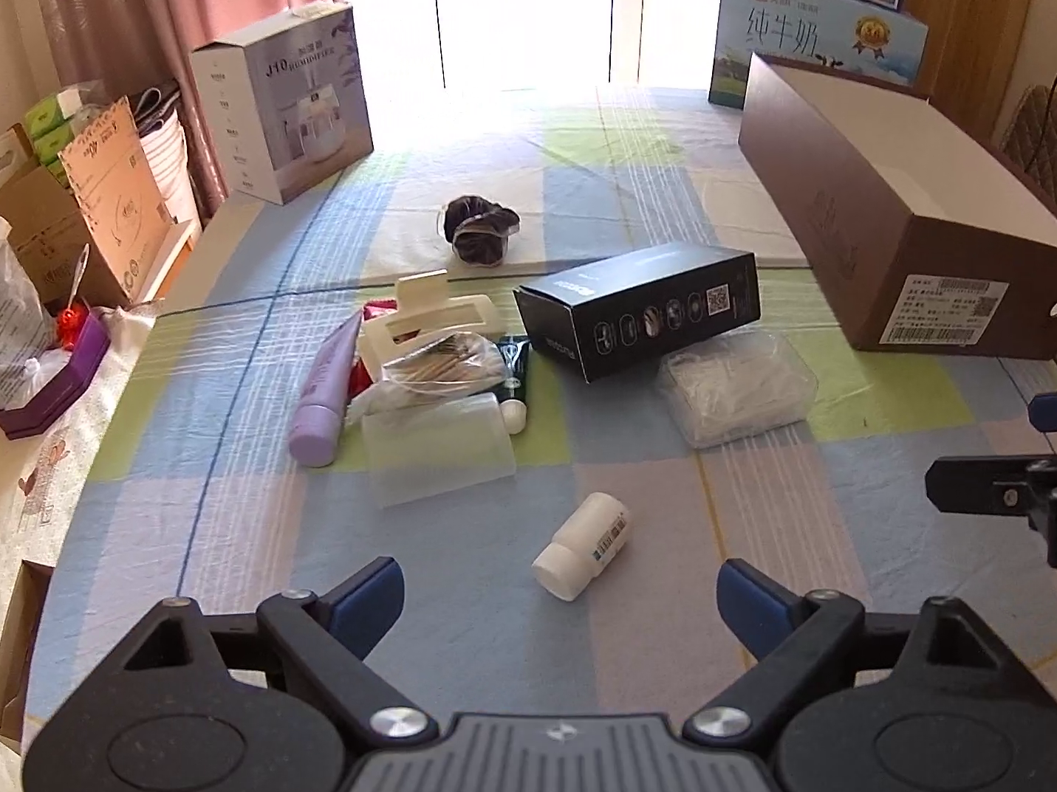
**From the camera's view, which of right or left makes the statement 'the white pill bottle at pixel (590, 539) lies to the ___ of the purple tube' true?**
right

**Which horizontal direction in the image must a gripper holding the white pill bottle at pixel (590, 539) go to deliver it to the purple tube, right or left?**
left

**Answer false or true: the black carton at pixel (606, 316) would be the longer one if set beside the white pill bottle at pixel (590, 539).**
true

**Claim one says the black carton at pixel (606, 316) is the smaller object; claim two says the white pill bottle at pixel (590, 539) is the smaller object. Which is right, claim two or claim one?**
claim two

